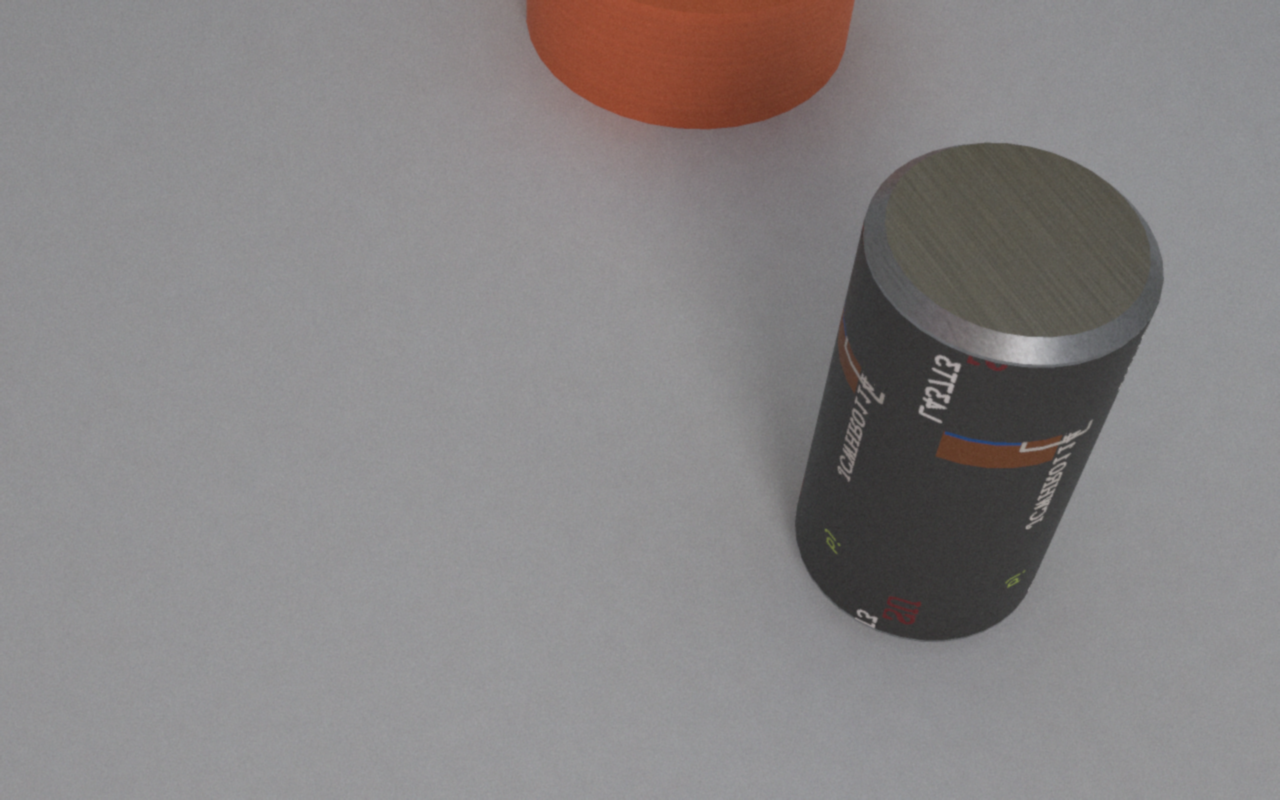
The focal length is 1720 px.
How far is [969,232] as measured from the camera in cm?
37.4

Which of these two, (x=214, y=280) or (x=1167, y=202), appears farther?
(x=1167, y=202)

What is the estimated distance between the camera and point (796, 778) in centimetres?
42.5

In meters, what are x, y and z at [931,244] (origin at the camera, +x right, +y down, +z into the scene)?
(0.063, -0.033, 0.371)

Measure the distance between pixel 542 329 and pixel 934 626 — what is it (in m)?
0.148

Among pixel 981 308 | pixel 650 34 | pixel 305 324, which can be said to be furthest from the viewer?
pixel 650 34

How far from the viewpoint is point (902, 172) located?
1.265ft

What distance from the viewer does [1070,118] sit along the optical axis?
1.905ft

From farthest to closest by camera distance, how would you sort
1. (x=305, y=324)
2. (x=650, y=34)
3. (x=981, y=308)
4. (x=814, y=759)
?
(x=650, y=34), (x=305, y=324), (x=814, y=759), (x=981, y=308)

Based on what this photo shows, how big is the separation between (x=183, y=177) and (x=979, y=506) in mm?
279

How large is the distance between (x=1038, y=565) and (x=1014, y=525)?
40mm

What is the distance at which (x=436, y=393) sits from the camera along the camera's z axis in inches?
19.37

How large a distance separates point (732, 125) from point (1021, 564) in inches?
7.97

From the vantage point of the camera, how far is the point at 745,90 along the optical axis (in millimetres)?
556

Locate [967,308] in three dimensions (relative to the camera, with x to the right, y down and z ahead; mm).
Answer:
(68, -19, 360)

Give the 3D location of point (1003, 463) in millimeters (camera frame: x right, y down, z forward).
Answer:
(81, 14, 384)

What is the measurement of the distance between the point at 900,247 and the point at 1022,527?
82 mm

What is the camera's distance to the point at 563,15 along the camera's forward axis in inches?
21.82

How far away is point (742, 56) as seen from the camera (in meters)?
0.544

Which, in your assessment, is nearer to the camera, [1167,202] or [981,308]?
[981,308]

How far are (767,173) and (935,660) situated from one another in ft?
0.593

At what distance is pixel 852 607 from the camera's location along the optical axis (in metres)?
0.446

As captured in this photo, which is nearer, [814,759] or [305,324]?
[814,759]
